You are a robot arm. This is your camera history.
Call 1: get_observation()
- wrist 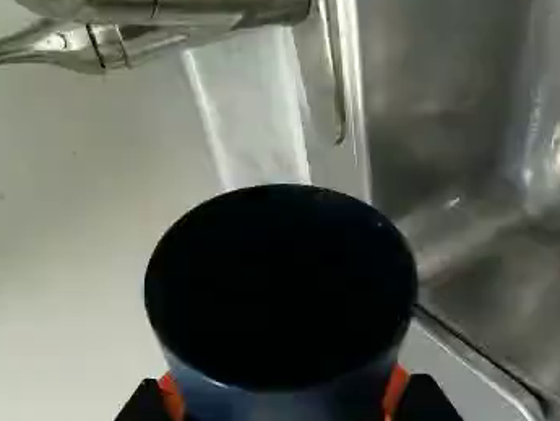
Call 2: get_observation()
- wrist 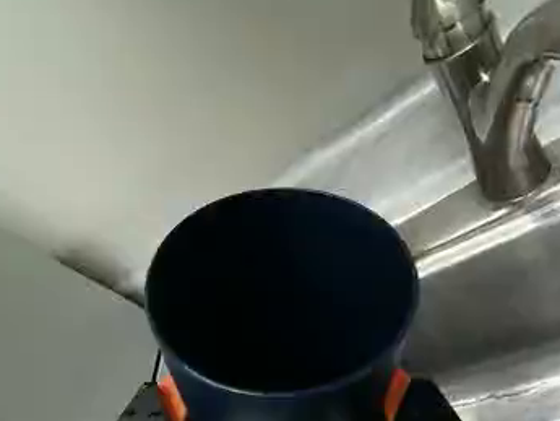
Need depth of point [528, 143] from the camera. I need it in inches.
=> 11.8 inches.
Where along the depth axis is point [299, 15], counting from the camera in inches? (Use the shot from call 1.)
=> 13.2 inches.
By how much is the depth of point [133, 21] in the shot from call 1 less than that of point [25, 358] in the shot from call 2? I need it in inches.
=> 5.8 inches.
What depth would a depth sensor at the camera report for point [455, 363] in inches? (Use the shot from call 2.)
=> 17.2 inches.
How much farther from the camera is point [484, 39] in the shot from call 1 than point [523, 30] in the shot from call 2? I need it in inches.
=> 6.6 inches.
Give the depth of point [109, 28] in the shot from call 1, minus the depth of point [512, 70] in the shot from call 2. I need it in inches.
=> 2.1 inches.
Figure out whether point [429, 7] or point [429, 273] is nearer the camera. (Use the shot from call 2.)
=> Point [429, 7].
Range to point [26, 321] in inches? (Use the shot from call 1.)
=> 16.4 inches.
